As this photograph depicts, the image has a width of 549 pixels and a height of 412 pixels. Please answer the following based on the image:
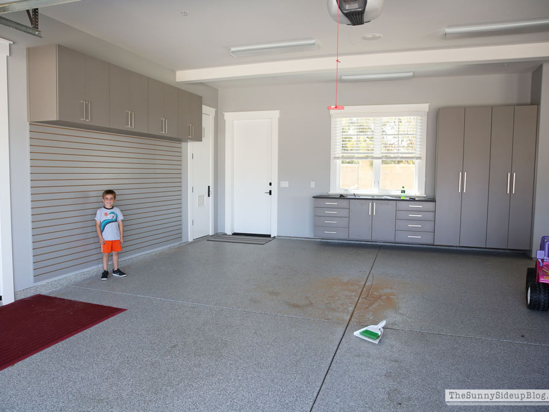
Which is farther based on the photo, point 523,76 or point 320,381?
point 523,76

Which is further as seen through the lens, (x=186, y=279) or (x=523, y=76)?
(x=523, y=76)

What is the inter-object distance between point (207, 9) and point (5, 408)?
3840 millimetres

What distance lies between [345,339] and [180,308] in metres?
1.61

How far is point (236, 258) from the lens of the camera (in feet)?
19.5

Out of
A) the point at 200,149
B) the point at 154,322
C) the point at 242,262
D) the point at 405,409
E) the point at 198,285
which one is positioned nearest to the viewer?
the point at 405,409

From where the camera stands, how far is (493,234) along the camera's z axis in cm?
639

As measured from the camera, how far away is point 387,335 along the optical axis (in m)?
3.22

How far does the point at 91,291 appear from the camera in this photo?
4293 mm

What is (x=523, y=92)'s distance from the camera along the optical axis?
6469 millimetres

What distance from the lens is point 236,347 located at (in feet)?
9.71

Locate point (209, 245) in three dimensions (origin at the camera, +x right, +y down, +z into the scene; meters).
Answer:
(-1.17, 0.70, 6.95)

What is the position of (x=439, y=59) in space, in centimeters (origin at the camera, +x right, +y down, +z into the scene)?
(230, -205, 555)

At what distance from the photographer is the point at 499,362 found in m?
2.79

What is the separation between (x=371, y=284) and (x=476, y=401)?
7.83 ft

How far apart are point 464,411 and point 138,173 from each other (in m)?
4.87

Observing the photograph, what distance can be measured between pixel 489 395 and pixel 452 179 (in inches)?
184

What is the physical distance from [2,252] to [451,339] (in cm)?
416

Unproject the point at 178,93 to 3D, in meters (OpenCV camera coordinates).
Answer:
(-1.46, -1.72, 5.95)

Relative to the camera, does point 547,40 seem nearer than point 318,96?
Yes

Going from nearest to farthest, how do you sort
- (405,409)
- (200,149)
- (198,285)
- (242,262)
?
1. (405,409)
2. (198,285)
3. (242,262)
4. (200,149)

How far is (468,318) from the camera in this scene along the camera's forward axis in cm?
361

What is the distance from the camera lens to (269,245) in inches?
278
